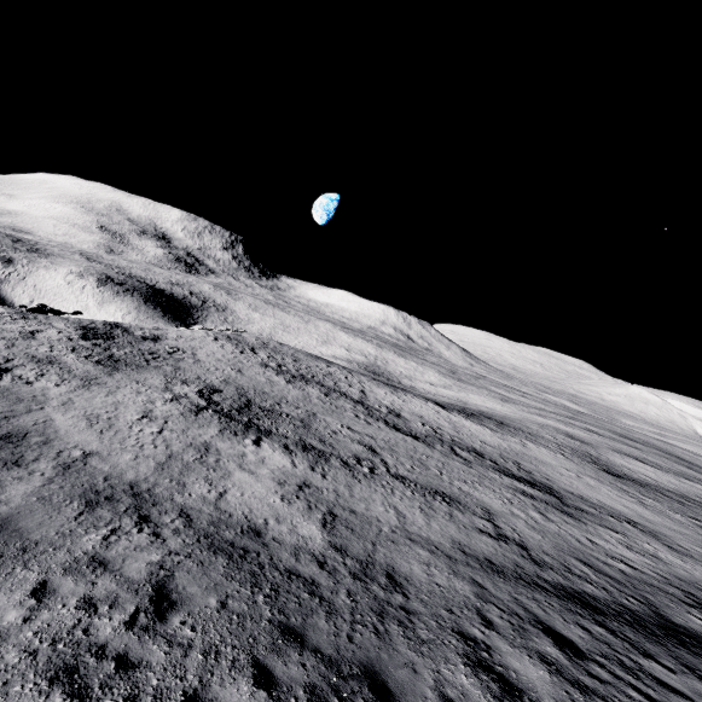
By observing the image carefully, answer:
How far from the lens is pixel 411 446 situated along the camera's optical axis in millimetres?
26538

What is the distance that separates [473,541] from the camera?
560 inches

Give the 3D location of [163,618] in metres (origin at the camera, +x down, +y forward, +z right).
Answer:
(4.62, 6.59, -3.22)

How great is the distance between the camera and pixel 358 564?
1046 cm

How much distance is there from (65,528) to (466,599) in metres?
9.88

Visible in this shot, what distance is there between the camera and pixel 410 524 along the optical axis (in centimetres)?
1415

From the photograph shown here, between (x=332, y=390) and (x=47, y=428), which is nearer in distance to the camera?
(x=47, y=428)

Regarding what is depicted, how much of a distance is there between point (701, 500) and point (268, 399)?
49702mm

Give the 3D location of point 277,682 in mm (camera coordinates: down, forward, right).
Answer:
(5059, 5781, -1121)

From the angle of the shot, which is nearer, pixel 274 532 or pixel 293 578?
pixel 293 578

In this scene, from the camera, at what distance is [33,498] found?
9.38 metres

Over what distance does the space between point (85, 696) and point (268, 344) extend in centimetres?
4997

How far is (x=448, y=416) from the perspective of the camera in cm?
4445

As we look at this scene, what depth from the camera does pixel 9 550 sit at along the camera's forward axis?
7.47m

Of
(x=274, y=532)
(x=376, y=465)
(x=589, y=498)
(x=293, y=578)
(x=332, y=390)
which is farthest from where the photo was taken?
(x=332, y=390)

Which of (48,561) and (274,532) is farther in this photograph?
(274,532)

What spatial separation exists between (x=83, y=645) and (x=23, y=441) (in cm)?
920

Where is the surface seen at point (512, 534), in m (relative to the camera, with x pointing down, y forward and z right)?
(7.74, 15.93, 6.78)

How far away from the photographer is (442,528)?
14623 mm

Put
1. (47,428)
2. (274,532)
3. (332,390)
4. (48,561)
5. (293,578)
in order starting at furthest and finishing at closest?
(332,390), (47,428), (274,532), (293,578), (48,561)

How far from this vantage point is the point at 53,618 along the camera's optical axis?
6095 millimetres

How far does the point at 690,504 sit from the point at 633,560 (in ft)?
100

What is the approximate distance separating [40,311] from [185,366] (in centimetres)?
1783
